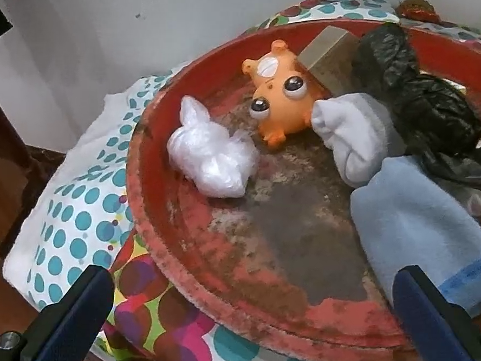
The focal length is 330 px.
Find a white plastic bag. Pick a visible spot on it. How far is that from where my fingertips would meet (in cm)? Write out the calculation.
Where the fingertips would meet: pixel (252, 259), depth ≈ 13.1 cm
White plastic bag: pixel (209, 156), depth ≈ 20.9 cm
Ahead = object depth - fingertip depth = 20.9 - 13.1 = 7.8 cm
Right of the fingertips ≈ -2.7 cm
Down from the fingertips ≈ -4.4 cm
Straight-line distance = √(ahead² + right² + down²) = √(7.8² + (-2.7)² + (-4.4)²) = 9.4 cm
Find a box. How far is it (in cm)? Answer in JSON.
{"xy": [328, 51], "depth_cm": 21.4}
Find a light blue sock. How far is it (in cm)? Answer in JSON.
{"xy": [423, 238], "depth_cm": 14.5}
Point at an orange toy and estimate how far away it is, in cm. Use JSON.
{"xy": [282, 100], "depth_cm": 23.2}
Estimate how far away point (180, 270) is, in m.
0.146
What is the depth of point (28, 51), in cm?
80.8
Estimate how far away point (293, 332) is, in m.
0.153
